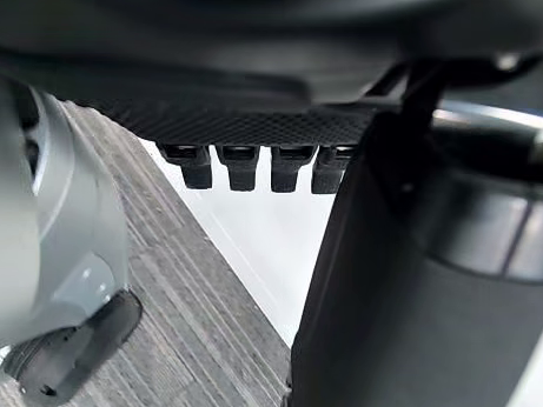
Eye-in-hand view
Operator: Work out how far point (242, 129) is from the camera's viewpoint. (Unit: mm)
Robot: Around 80mm.
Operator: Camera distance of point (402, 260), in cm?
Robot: Around 4.0cm.
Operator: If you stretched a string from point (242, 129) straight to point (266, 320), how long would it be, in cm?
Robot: Around 54.0cm.
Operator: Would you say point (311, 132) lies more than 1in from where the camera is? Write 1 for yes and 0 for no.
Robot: 1
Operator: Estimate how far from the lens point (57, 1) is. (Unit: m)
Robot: Around 0.044m.
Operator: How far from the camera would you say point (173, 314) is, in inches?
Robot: Around 21.1in.
